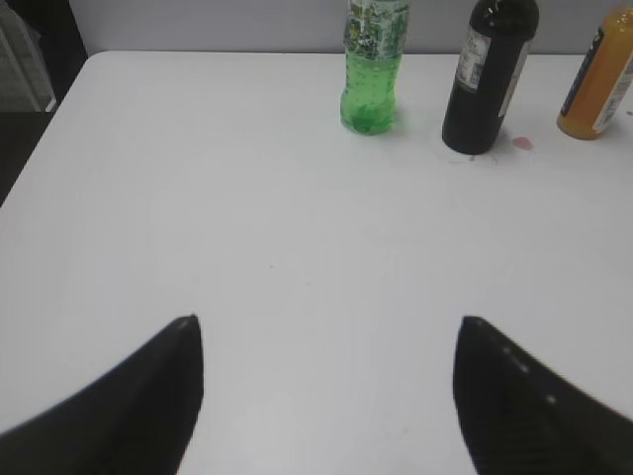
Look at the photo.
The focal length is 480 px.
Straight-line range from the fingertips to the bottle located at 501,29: 16.1 in.
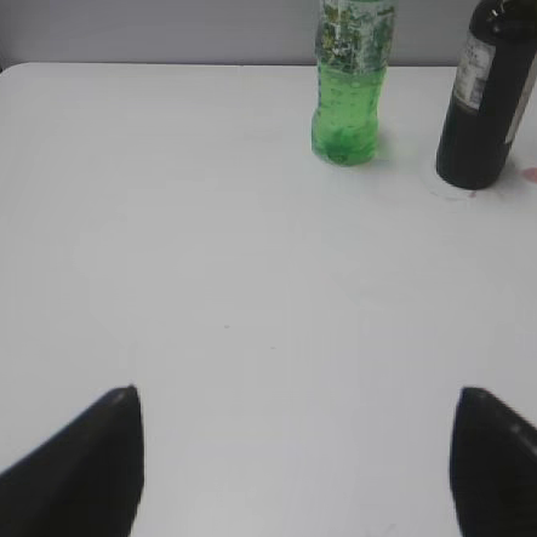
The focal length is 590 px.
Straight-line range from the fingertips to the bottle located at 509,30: 16.1 in.
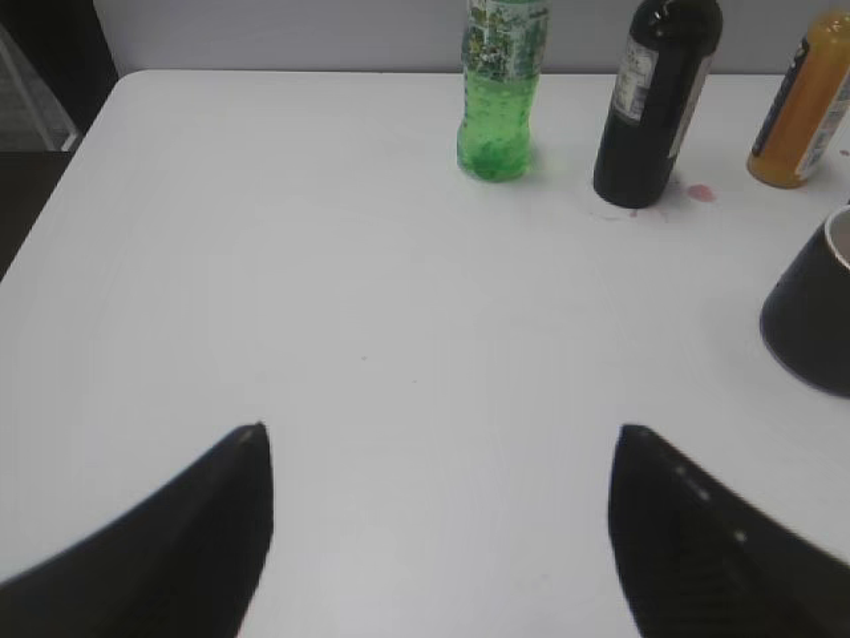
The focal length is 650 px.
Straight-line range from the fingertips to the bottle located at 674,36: 16.2 in.
